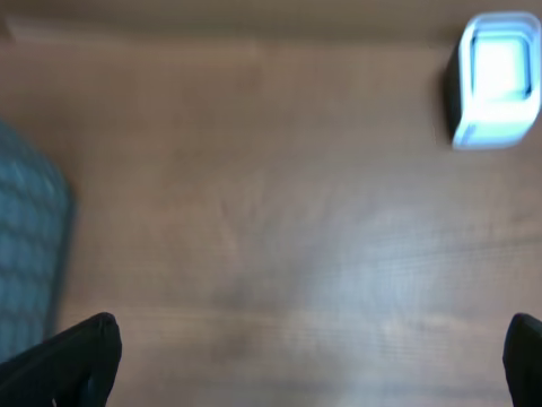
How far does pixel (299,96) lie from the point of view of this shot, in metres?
0.487 m
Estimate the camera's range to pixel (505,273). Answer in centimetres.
39.0 cm
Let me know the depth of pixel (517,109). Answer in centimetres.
38.6 cm
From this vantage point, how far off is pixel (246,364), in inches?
15.5 in
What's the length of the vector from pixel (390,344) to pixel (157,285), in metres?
0.268 m
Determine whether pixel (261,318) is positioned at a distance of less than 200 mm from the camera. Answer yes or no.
no
